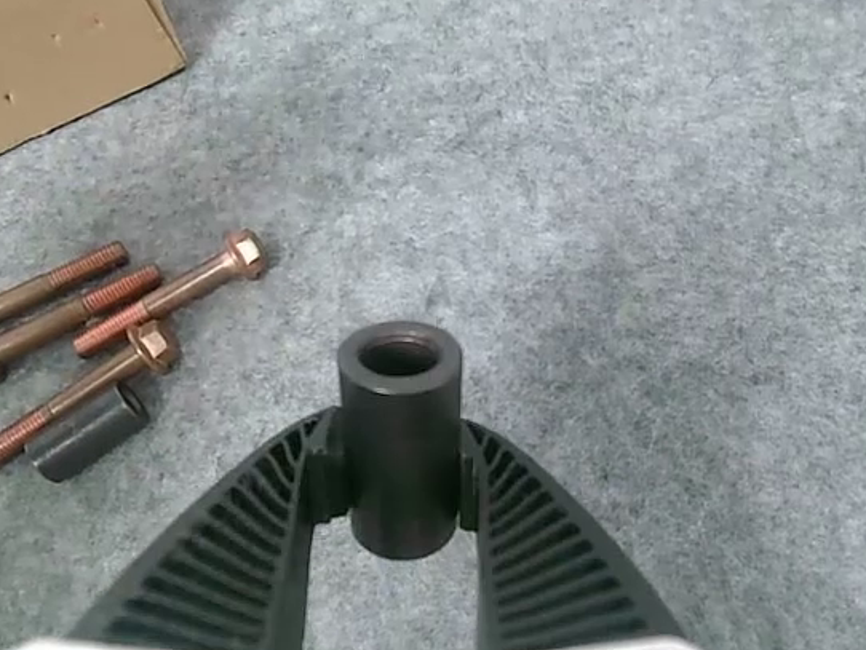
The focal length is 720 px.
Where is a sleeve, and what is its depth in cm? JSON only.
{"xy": [400, 395], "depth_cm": 10.8}
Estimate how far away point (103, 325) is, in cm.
25.6
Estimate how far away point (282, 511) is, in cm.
10.5
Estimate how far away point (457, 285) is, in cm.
25.6
